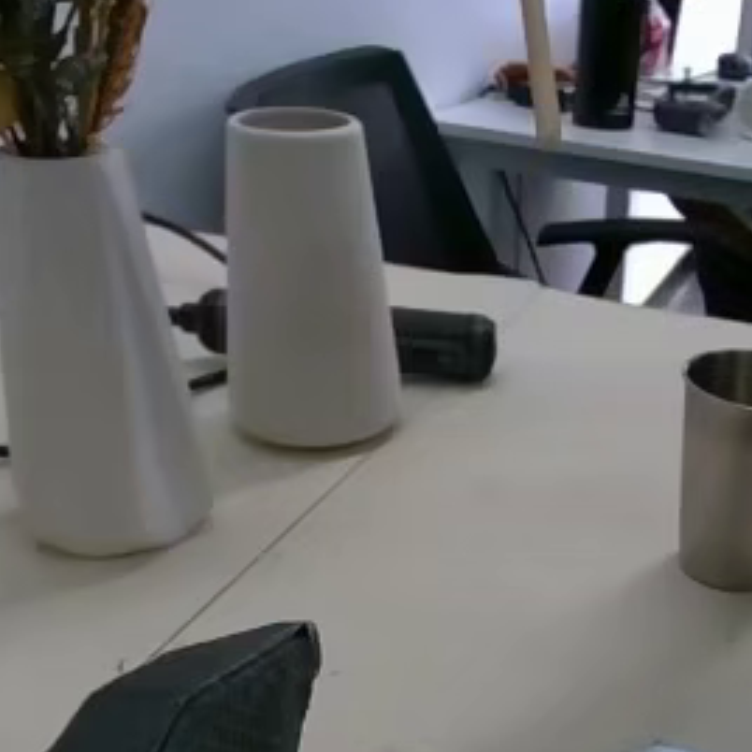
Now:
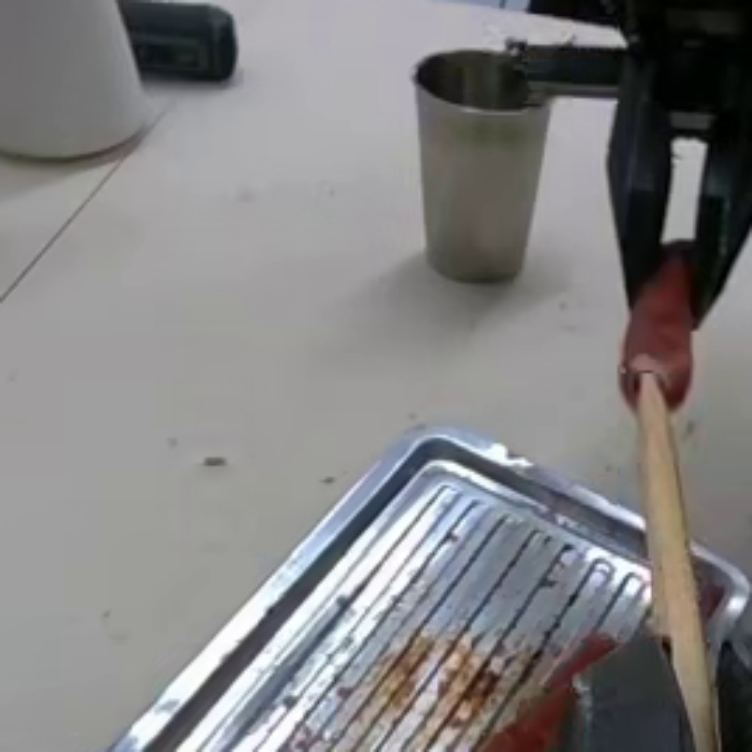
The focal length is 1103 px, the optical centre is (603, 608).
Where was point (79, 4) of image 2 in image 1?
[354, 310]
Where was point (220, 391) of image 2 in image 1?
[441, 695]
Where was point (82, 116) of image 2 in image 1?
[342, 409]
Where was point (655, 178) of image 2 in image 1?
moved
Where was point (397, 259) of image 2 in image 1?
[648, 561]
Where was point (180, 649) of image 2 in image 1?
out of view
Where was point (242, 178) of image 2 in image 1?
[490, 474]
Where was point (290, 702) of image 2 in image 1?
out of view
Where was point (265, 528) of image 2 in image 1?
out of view
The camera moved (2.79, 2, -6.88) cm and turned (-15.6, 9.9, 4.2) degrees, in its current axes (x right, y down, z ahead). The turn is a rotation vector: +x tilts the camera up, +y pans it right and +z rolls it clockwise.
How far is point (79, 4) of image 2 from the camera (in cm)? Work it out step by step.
In image 1: (354, 310)
Lens distortion: too large to triangulate
Depth by eye ≈ 48.3 cm
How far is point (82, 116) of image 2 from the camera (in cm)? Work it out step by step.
In image 1: (342, 409)
Lens distortion: too large to triangulate
Depth by eye ≈ 51.3 cm
